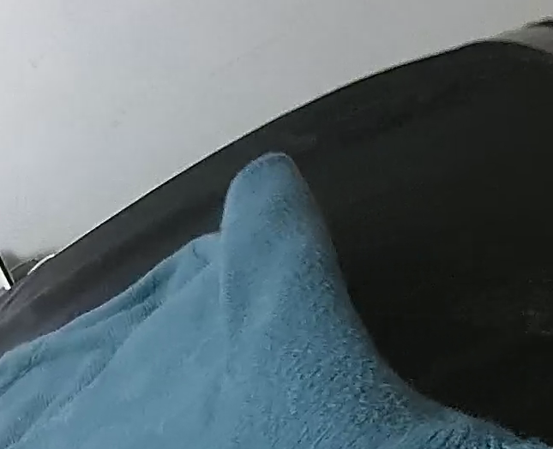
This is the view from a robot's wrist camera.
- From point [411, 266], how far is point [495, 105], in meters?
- Roughly 0.172 meters
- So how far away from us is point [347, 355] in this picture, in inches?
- Roughly 5.9 inches
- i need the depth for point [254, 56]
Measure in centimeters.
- Roughly 98.2 centimeters
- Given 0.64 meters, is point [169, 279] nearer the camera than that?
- Yep
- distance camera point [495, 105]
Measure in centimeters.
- Roughly 33.7 centimeters
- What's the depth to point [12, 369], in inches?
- Roughly 12.0 inches
